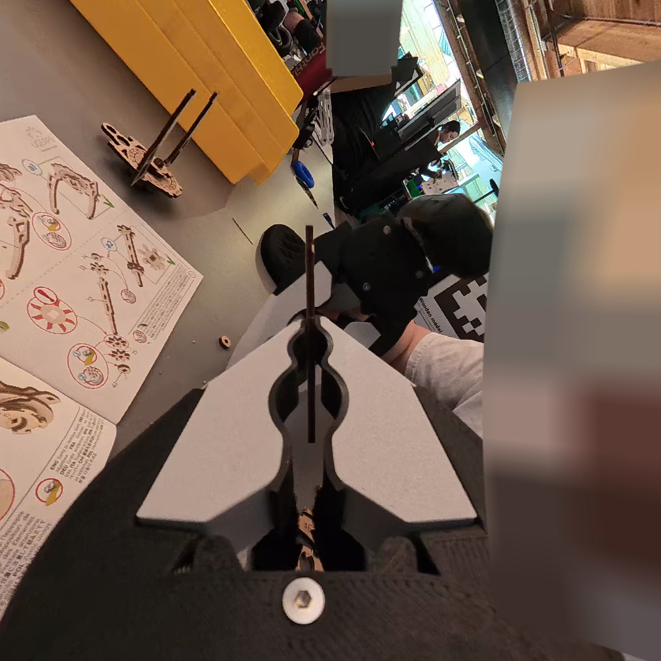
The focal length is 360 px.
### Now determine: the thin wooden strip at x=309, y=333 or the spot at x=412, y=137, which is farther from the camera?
The spot at x=412, y=137

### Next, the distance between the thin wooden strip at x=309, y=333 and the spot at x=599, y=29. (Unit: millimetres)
Around 6404 mm

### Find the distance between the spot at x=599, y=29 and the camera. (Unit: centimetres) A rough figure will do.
Around 453 cm

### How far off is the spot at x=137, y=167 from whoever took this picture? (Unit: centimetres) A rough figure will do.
Around 25 cm

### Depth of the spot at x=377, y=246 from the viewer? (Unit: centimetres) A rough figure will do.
Around 26 cm

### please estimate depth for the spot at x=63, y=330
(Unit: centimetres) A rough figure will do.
Around 17 cm

